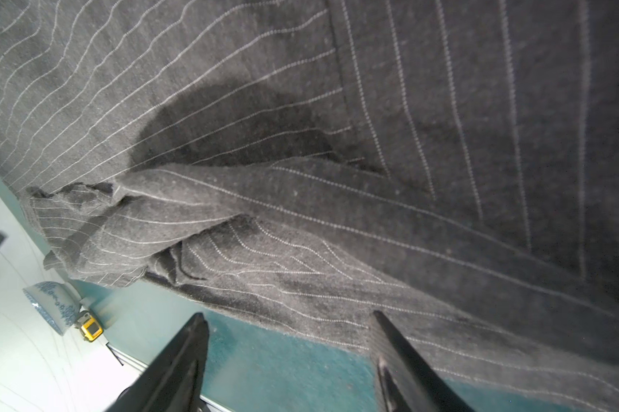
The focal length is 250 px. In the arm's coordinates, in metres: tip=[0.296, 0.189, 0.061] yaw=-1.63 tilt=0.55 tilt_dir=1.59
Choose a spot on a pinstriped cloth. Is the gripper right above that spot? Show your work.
Pinstriped cloth: pixel (308, 149)
Where the gripper would land: (317, 263)
Gap right in the image ≈ -0.010 m
Gap up in the image ≈ 0.052 m
Image right, in the arm's axes = (cos(yaw), sin(yaw)) = (cos(-1.63), sin(-1.63)) = (-0.059, -0.998)
Image up, in the arm's axes = (-sin(yaw), cos(yaw)) = (0.998, -0.059)
Move = gap right × image right + gap up × image up = -0.010 × (-0.059, -0.998) + 0.052 × (0.998, -0.059) = (0.052, 0.007) m
Target = tip + move = (0.296, 0.189) + (0.052, 0.007) = (0.348, 0.196) m
Distance to move = √(0.052² + 0.007²) = 0.052 m
Lined up (within 0.02 m)? 0.052 ≥ 0.02, so no
